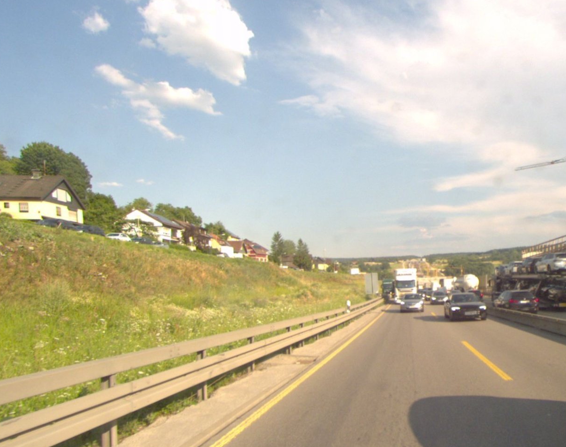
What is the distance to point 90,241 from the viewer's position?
3560 cm

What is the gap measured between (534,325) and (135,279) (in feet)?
78.6

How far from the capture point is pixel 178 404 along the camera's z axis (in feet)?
17.8

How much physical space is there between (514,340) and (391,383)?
281 inches

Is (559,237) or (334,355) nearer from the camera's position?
(334,355)

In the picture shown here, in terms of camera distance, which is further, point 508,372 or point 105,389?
point 508,372

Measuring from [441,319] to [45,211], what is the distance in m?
61.2

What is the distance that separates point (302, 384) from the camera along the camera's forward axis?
7851mm

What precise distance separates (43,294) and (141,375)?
16.6 m

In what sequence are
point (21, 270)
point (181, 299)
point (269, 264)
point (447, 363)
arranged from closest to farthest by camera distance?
1. point (447, 363)
2. point (21, 270)
3. point (181, 299)
4. point (269, 264)

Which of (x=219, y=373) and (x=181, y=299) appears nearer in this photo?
(x=219, y=373)

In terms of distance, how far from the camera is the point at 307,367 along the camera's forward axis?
33.6 feet

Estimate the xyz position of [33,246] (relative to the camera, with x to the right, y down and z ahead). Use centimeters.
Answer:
(-1161, 150, 2568)

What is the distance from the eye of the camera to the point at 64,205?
2889 inches

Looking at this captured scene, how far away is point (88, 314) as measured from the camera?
709 inches

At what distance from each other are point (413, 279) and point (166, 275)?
80.2 feet

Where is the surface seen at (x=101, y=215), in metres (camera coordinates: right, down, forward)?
(-28.18, -0.27, 84.39)

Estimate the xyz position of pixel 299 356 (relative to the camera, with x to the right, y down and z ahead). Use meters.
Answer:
(0.49, 3.52, 11.20)

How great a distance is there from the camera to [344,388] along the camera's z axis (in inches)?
282

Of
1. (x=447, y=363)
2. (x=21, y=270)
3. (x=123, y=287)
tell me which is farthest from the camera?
(x=123, y=287)

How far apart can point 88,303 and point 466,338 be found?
1424 cm

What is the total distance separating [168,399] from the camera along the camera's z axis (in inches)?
210

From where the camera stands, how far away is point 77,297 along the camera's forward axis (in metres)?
19.9
